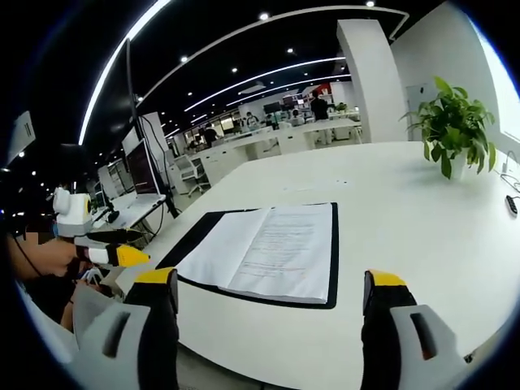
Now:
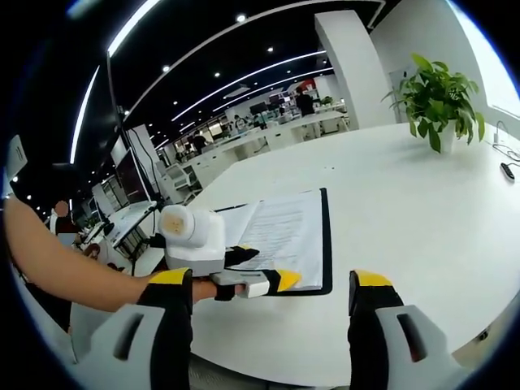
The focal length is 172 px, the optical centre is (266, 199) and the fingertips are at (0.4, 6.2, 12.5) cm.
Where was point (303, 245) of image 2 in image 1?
[312, 258]
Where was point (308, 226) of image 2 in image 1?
[318, 240]
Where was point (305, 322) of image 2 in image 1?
[308, 332]
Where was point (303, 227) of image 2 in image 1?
[313, 240]
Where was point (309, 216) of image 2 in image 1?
[319, 230]
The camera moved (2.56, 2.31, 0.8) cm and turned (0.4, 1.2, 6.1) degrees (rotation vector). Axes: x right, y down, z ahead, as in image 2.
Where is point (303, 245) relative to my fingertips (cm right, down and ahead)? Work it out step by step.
Match in image 1: (312, 258)
Lens distortion: too large to triangulate
Estimated depth ~ 30.0 cm
Right of the camera ~ 6.7 cm
Down from the camera ~ 8.3 cm
Offset = (right, down, depth) - fingertips = (6.7, 8.3, 30.0) - (0.4, 6.2, 12.5) = (6.3, 2.1, 17.5) cm
Would the fingertips close on that exact spot? no
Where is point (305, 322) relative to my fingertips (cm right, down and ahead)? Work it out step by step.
Match in image 1: (308, 332)
Lens distortion: too large to triangulate
Estimated depth ~ 18.2 cm
Right of the camera ~ 5.1 cm
Down from the camera ~ 16.5 cm
Offset = (right, down, depth) - fingertips = (5.1, 16.5, 18.2) - (0.4, 6.2, 12.5) = (4.7, 10.3, 5.7) cm
Would the fingertips close on that exact spot? no
